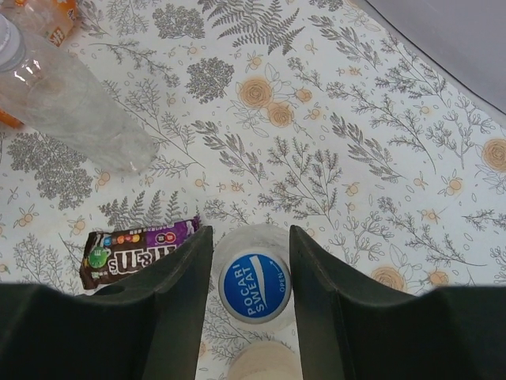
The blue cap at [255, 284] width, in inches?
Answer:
1.1 in
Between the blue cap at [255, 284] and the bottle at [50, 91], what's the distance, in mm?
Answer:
180 mm
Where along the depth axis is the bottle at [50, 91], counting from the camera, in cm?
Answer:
19.6 cm
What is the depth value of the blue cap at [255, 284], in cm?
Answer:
12.5 cm
